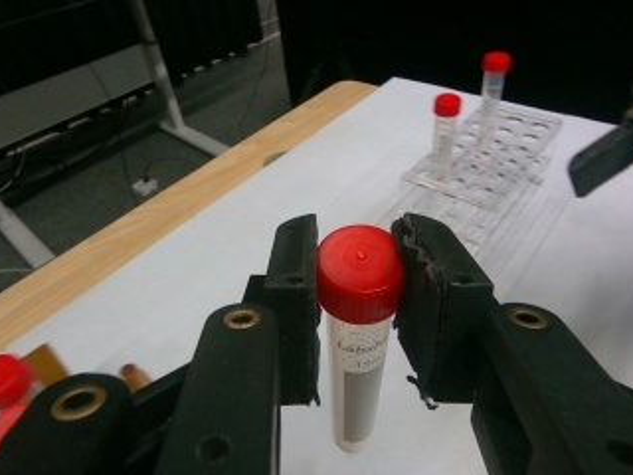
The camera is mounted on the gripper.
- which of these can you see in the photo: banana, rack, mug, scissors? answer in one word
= rack
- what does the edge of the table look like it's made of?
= light-coloured wood
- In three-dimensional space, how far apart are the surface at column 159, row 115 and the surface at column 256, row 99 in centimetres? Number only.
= 46
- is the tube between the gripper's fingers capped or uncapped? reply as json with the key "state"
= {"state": "capped"}
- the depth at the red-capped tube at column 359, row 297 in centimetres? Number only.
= 8
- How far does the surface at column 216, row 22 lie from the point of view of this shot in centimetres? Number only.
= 232
